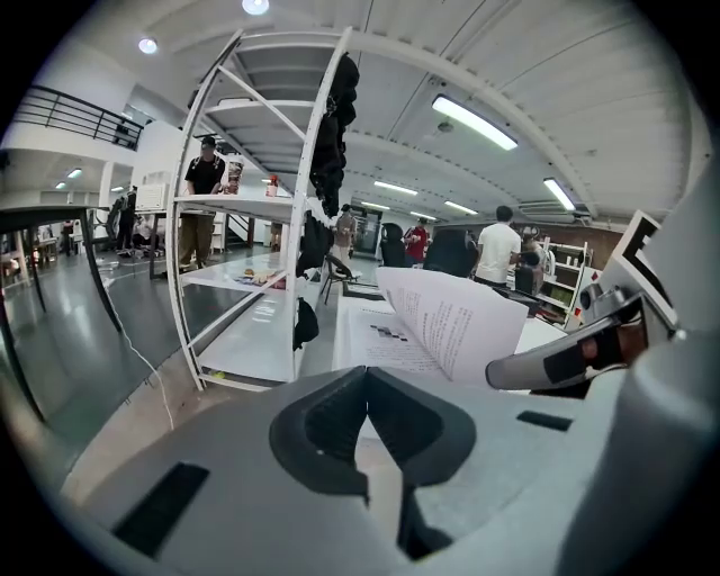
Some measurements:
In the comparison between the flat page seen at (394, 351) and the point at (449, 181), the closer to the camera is the flat page seen at (394, 351).
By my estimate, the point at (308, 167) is 0.51 m from the camera.
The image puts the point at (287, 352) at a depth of 0.67 m.
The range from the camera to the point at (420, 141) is 2.38 m.
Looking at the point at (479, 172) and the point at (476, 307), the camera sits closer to the point at (476, 307).
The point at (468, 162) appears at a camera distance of 2.59 m.
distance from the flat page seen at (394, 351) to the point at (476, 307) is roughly 0.12 m
